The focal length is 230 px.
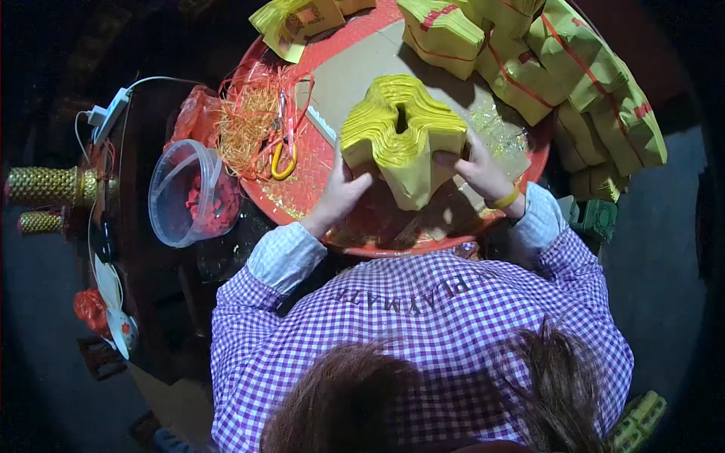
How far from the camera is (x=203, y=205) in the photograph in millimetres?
351

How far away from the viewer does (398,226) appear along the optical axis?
415mm

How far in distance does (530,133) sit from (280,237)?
51.7cm

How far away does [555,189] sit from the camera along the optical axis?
1.208 ft

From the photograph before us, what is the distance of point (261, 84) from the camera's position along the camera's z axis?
46.1 centimetres

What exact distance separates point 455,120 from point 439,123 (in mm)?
20

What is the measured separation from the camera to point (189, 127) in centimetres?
39.6

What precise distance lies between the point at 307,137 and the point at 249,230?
0.785 ft

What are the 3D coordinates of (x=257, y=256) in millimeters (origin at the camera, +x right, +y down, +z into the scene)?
(-150, 47, 326)

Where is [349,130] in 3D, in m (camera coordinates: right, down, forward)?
(-0.010, -0.116, 0.267)

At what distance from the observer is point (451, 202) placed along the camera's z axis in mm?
396

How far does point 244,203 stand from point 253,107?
0.741 feet

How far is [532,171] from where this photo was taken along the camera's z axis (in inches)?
14.26

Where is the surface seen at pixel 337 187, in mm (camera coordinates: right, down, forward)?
(-26, -50, 301)

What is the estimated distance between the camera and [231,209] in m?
0.481

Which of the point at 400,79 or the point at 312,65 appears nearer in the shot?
the point at 400,79

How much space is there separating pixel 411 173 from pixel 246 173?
14.05 inches

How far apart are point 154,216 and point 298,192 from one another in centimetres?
36.4

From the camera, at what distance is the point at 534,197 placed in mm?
260

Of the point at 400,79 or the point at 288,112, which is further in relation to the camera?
the point at 288,112
